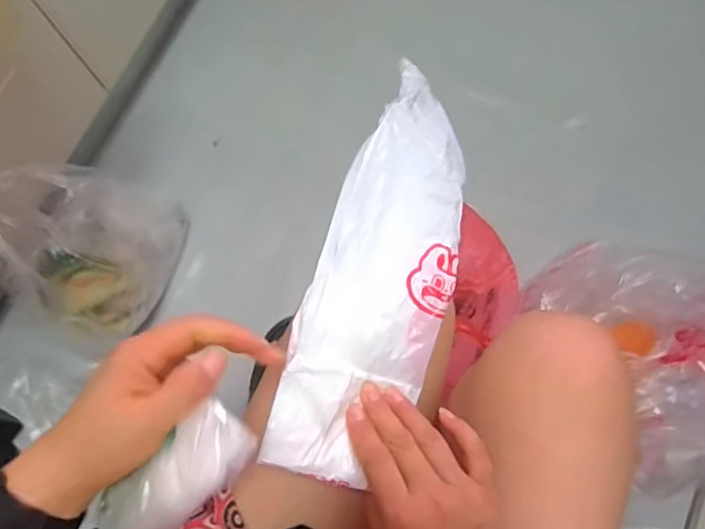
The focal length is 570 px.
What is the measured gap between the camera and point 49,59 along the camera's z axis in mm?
730

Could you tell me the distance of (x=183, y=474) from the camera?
31.5cm

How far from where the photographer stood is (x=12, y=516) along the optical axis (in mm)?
317

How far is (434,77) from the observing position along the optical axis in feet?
3.33

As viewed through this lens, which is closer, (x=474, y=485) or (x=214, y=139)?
(x=474, y=485)

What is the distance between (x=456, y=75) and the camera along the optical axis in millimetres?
1021

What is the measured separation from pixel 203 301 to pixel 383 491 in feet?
2.20

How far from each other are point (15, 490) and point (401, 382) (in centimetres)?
25.8

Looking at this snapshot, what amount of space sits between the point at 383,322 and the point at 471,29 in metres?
0.76

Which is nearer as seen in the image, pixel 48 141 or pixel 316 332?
pixel 316 332

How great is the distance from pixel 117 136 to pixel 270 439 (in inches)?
30.26

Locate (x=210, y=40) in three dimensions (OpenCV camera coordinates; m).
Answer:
(-0.246, -0.388, 0.993)

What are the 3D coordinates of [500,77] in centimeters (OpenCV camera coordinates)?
(26.5, -33.6, 103.0)

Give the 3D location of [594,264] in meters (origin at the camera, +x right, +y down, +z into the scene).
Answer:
(0.329, 0.001, 0.779)

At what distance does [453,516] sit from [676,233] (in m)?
0.80

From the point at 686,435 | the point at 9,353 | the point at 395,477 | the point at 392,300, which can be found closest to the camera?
the point at 395,477

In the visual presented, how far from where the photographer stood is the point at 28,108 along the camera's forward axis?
28.64 inches

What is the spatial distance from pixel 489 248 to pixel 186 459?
53.7 centimetres

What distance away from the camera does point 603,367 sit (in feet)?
1.36

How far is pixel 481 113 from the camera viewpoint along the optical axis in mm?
1042

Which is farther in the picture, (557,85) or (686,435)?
(557,85)

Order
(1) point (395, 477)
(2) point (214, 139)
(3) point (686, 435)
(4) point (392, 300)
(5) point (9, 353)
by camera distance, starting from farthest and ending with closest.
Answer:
(2) point (214, 139), (5) point (9, 353), (3) point (686, 435), (4) point (392, 300), (1) point (395, 477)

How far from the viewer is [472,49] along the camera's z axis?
101.5 centimetres
